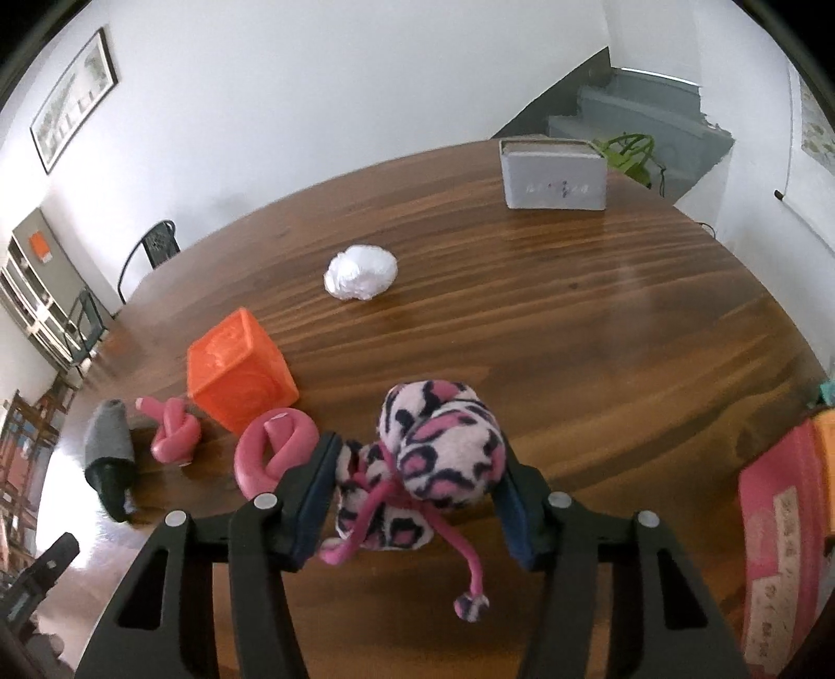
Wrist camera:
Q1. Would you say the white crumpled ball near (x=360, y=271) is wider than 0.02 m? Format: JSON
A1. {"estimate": true}

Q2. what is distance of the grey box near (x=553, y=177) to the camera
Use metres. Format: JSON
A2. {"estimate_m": 0.252}

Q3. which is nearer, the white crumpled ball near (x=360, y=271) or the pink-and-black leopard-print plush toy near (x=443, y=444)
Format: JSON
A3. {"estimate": "pink-and-black leopard-print plush toy"}

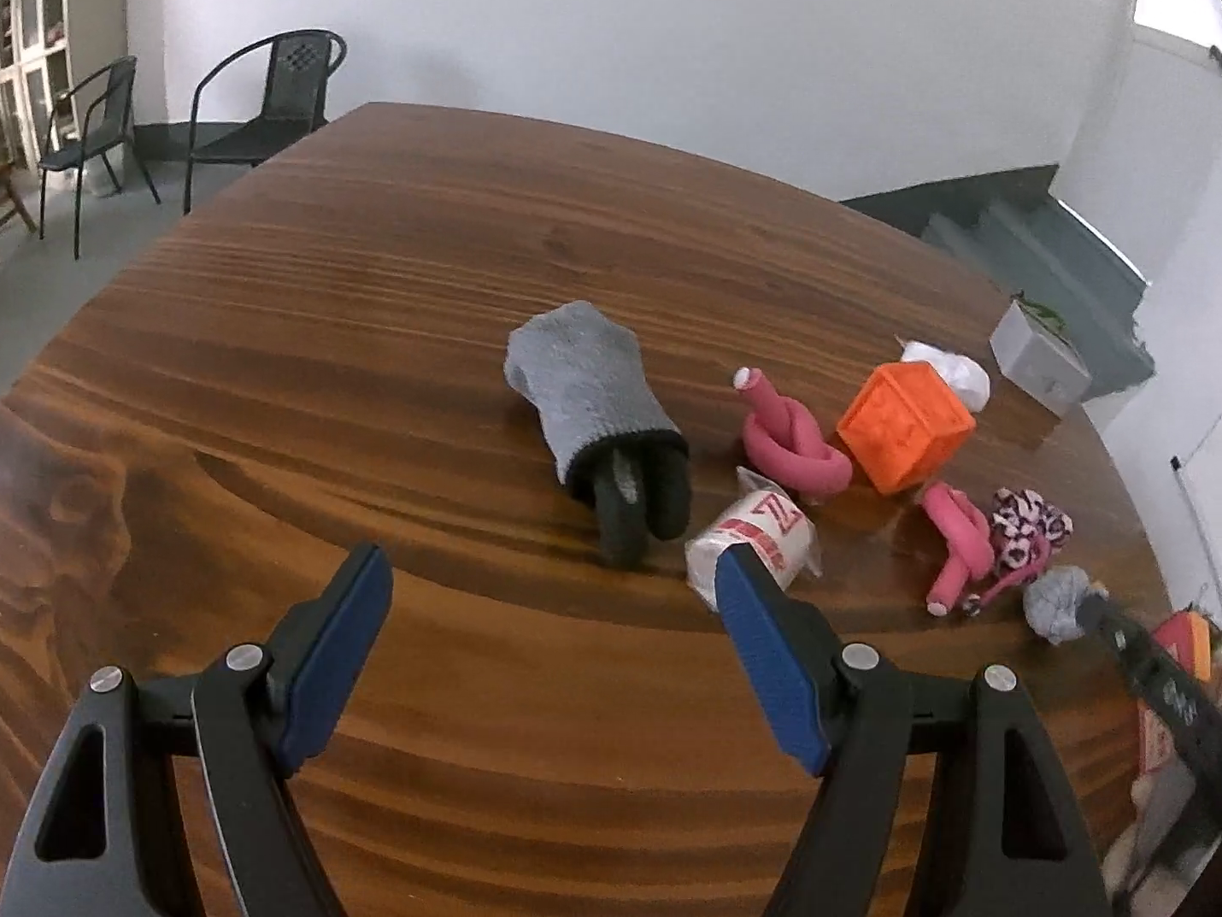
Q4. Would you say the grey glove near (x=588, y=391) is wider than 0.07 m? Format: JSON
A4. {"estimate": false}

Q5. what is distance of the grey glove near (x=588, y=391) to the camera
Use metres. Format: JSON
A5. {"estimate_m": 0.200}

